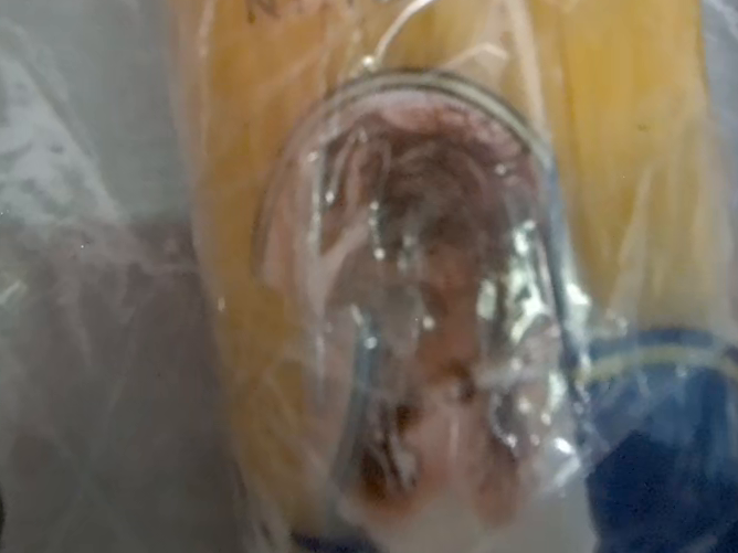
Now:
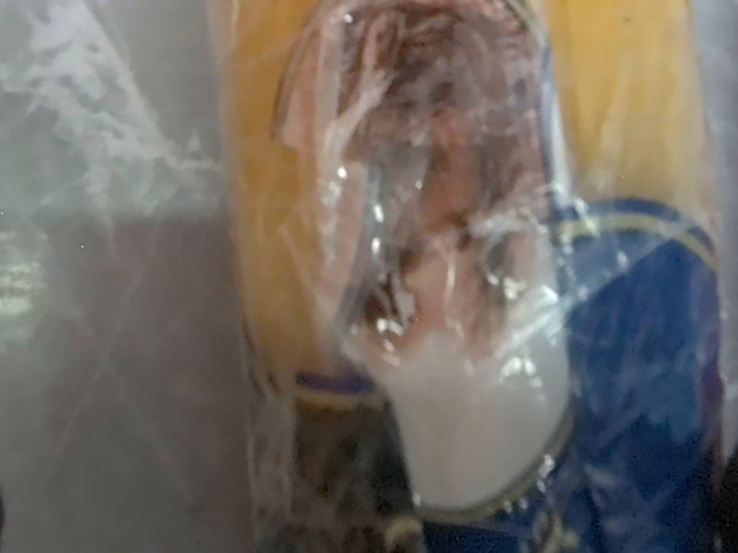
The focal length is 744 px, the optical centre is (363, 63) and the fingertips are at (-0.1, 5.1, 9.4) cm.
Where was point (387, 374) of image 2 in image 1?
[389, 541]
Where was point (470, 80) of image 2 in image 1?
[466, 213]
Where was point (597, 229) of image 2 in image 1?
[618, 367]
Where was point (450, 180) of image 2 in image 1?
[449, 326]
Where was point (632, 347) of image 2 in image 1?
[664, 496]
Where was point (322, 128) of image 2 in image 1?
[304, 270]
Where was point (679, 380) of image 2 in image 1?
[718, 529]
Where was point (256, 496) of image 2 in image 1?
out of view
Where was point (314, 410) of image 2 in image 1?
out of view
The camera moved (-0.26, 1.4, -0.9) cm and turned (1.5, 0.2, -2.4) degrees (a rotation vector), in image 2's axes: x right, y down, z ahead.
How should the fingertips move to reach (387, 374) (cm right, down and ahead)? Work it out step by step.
Same point in image 1: (389, 541)
Lens distortion: small
Without the rotation = (389, 541) rotated by (-1.5, -0.2, 2.4) degrees = (366, 570)
Shift in y = 570 - 374 = 196 px
Pixels from centre = 570 - 63 = 507 px
Depth = (focal length · move down - pixels from centre · move ahead) / shift = (744 · 1.4 - 507 · (-0.9)) / 196 = (1041.6 - (-456.3)) / 196 = 1497.9 / 196 = 7.6 cm
Right of the camera ≈ 0.3 cm
Down from the camera ≈ 3.0 cm
From the fingertips = (right, down, depth) - fingertips = (0.3, 3.0, 7.6) - (-0.1, 5.1, 9.4) = (0.4, -2.1, -1.8) cm
Would the fingertips close on that exact spot? no
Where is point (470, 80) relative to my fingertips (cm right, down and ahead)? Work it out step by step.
Same point in image 1: (466, 213)
Lens distortion: small
Without the rotation = (466, 213) rotated by (-1.5, -0.2, 2.4) degrees = (457, 237)
Shift in y = 237 - 80 = 157 px
Pixels from centre = 237 - 63 = 174 px
Depth = (focal length · move down - pixels from centre · move ahead) / shift = (744 · 1.4 - 174 · (-0.9)) / 157 = (1041.6 - (-156.6)) / 157 = 1198.2 / 157 = 7.6 cm
Right of the camera = (x - centre x) · depth / focal length = (470 - 363) · 7.6 / 744 = 1.1 cm
Down from the camera = (y - centre y) · depth / focal length = (80 - 63) · 7.6 / 744 = 0.2 cm
From the fingertips = (right, down, depth) - fingertips = (1.1, 0.2, 7.6) - (-0.1, 5.1, 9.4) = (1.2, -4.9, -1.8) cm
Would the fingertips close on that exact spot? no
